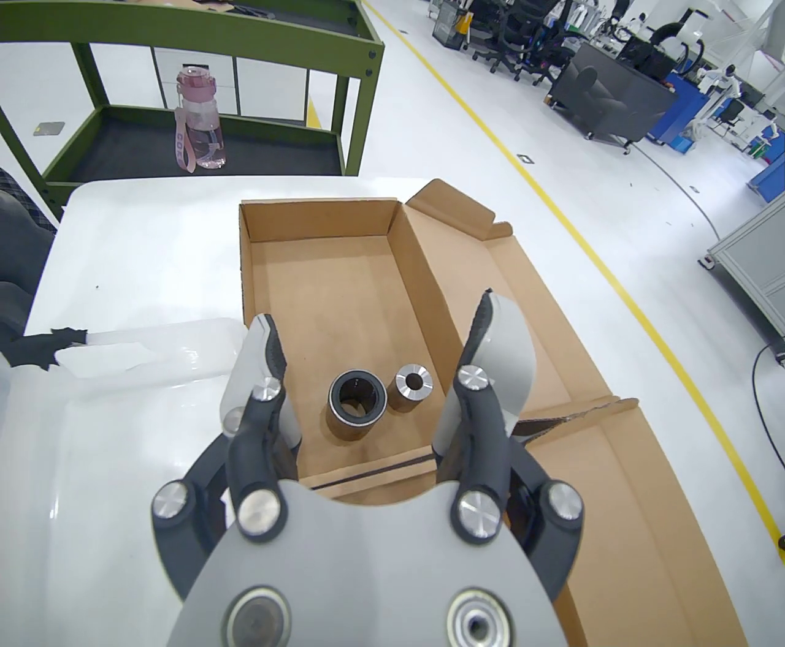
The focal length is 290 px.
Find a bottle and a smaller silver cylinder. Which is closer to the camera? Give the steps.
Bottle: pixel (197, 111), depth ≈ 63.6 cm
Smaller silver cylinder: pixel (409, 387), depth ≈ 30.9 cm
Depths: 30.9 < 63.6
Answer: smaller silver cylinder
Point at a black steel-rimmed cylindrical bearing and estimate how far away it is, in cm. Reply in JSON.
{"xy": [356, 396], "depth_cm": 29.2}
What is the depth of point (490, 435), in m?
0.073
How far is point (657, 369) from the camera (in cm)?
129.6
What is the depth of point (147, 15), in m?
0.375
